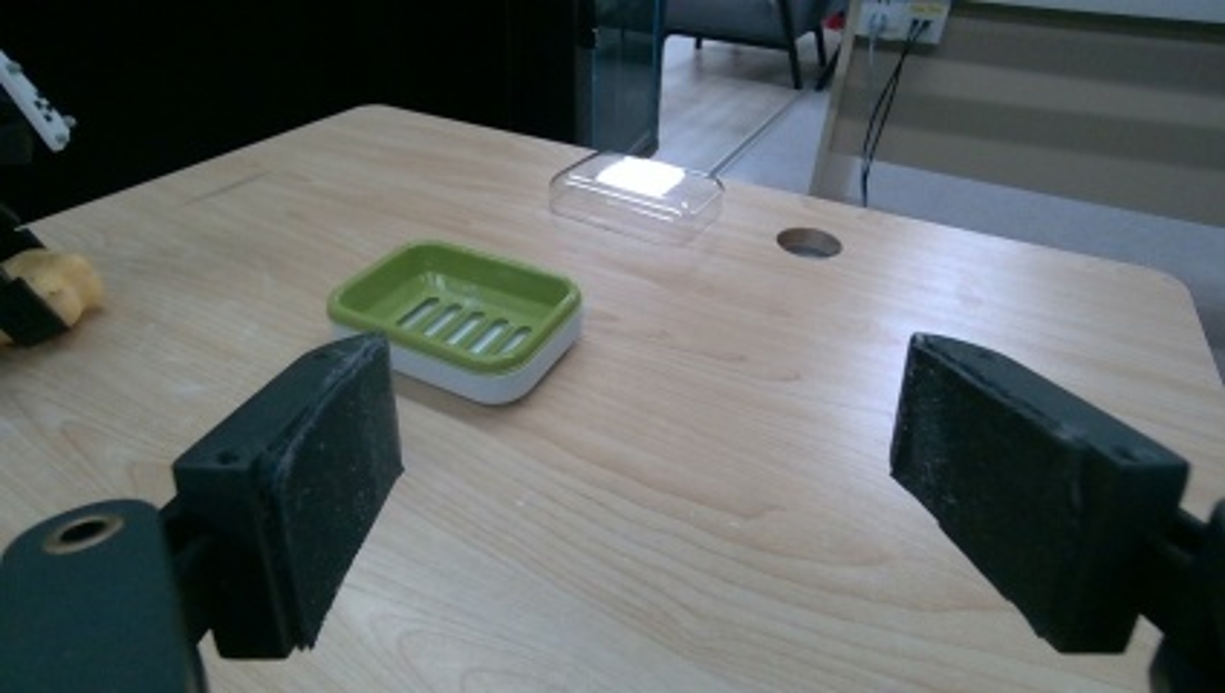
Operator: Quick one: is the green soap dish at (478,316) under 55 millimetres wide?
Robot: No.
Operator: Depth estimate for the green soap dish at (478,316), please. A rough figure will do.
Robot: 0.38 metres.
